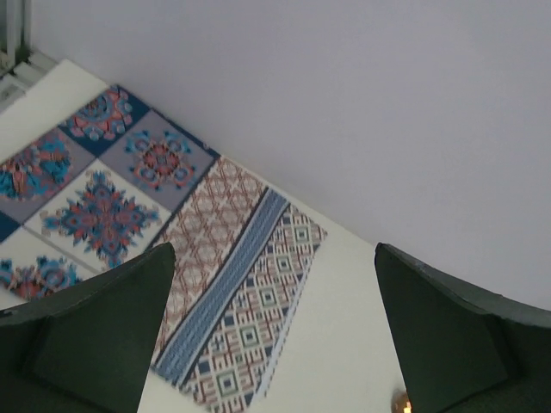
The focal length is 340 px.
Q: Estimate how far from the lens the surface at (x=466, y=377) is. Answer in a sentence.
A: From the lens, the surface at (x=466, y=377) is about 7.8 centimeters away.
Q: In terms of depth, which comes first from the camera: the surface at (x=205, y=230) or the surface at (x=196, y=379)? Answer in a sentence.
A: Of the surface at (x=205, y=230) and the surface at (x=196, y=379), the camera is closer to the surface at (x=196, y=379).
Q: Estimate the distance between the camera and the surface at (x=435, y=55). Answer in a sentence.
A: From the lens, the surface at (x=435, y=55) is about 36.6 centimeters away.
Q: What is the depth value of the surface at (x=459, y=175)? Answer in a sentence.
A: By my estimate, the surface at (x=459, y=175) is 48.9 centimeters from the camera.
Q: Let me know whether the surface at (x=114, y=132) is farther from the camera than 100 centimeters. Reply YES or NO.
A: NO.
Q: How far is the surface at (x=114, y=132) to the surface at (x=466, y=377)? Answer in a sentence.
A: The distance from the surface at (x=114, y=132) to the surface at (x=466, y=377) is 47.2 centimeters.
Q: distance from camera to the surface at (x=412, y=175)? Answer in a sentence.
A: The range from the camera to the surface at (x=412, y=175) is 50.5 centimeters.
